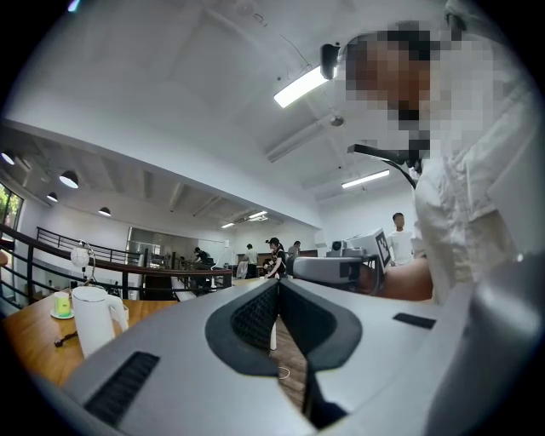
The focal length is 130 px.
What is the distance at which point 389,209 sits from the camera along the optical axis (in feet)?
10.196

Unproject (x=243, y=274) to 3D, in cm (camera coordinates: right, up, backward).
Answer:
(-86.3, -163.3, -344.8)

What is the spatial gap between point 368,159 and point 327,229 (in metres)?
2.532

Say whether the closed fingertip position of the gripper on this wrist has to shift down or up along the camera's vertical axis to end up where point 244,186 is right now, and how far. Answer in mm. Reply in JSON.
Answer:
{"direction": "up", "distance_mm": 602}

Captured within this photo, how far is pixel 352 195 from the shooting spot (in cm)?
391.0

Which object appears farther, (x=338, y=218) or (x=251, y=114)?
(x=338, y=218)

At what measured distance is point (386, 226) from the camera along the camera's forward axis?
3102mm

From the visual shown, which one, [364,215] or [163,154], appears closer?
[163,154]

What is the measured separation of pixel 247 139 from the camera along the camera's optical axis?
2.490m

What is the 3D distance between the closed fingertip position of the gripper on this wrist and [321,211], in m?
4.753

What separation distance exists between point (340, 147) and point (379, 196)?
2.178 meters

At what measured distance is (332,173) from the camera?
3381mm

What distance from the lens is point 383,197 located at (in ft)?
10.724

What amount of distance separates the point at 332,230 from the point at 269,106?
12.877ft

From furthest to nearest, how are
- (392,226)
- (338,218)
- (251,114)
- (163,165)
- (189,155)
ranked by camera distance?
(338,218), (392,226), (251,114), (189,155), (163,165)

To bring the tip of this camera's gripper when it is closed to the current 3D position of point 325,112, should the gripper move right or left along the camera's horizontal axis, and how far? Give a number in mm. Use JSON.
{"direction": "right", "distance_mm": 935}

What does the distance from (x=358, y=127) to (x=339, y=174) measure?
1443 mm

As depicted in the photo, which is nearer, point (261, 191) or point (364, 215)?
point (261, 191)

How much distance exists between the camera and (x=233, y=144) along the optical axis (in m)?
2.224

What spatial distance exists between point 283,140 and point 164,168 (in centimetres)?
229.1

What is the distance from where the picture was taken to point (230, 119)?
2.070 m

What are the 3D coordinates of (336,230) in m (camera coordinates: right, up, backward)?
(2.103, -0.428, -4.061)

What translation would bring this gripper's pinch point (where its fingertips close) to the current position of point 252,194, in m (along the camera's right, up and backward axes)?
(-0.406, 0.479, -2.212)

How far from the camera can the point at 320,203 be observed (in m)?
4.589

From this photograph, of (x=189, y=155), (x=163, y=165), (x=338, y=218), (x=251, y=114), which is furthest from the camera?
(x=338, y=218)

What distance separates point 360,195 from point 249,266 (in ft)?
13.799

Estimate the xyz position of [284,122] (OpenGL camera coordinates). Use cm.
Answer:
(20.7, 185.9, -216.0)
